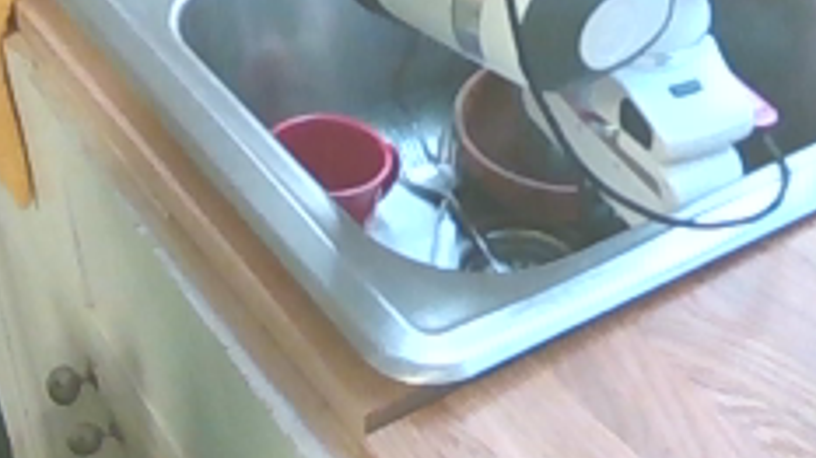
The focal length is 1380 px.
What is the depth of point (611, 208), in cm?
87.2
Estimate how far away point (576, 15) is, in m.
0.670
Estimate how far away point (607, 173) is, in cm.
84.8
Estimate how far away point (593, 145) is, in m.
0.857
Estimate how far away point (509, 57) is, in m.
0.690
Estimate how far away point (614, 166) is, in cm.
83.7
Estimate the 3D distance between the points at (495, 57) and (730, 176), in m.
0.166
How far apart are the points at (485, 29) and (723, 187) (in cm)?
17.9
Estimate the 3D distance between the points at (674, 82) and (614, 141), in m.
0.074
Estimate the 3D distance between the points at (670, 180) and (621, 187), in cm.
7.4
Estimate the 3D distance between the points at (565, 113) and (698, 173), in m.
0.137
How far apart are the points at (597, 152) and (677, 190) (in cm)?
9.9
